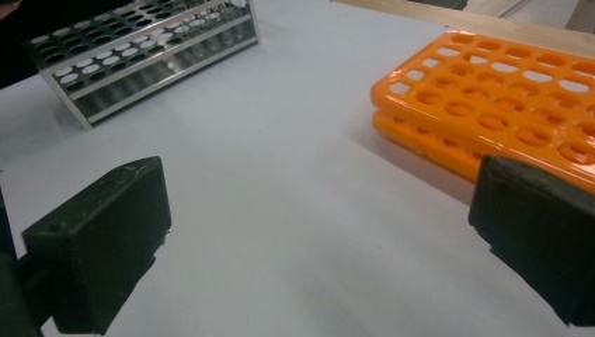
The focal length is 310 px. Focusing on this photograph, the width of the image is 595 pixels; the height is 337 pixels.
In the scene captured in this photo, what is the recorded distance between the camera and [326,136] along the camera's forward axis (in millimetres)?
277

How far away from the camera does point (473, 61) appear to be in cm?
26.6

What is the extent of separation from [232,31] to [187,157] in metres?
0.207

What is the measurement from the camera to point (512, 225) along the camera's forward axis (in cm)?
7.3

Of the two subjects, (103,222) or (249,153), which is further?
(249,153)

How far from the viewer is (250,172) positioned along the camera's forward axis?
0.259 metres

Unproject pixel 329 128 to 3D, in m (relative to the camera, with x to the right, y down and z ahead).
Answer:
(0.030, -0.037, 0.285)

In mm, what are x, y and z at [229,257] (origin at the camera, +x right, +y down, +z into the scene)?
(-46, 61, 206)

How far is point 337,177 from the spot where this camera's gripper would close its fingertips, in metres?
0.132

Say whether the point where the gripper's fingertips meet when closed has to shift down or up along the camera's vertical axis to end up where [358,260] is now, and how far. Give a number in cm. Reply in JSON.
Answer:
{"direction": "down", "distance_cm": 5.2}

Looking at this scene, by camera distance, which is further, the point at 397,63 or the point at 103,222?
the point at 397,63

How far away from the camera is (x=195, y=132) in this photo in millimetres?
306

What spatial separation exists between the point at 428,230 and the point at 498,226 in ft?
0.431

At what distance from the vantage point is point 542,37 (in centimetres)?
37.9

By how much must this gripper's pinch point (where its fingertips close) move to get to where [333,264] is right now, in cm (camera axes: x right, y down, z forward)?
(1.4, 5.5, 8.1)

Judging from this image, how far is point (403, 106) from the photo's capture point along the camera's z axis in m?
0.220

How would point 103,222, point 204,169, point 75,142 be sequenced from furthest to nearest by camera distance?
point 75,142 > point 204,169 > point 103,222

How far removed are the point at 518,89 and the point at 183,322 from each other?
0.273m

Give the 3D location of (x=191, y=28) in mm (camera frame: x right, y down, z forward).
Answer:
(-129, -171, 372)

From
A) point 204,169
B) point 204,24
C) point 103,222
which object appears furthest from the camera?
point 204,24

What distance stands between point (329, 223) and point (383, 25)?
321 mm

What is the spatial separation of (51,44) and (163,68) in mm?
113

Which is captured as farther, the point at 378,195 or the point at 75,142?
the point at 75,142

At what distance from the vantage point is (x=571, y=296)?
2.44 inches

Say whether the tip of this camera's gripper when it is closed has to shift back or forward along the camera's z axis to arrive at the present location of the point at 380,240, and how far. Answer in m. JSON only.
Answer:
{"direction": "forward", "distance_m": 0.088}

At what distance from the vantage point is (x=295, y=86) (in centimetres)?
34.0

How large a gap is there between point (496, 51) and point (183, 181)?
0.282 metres
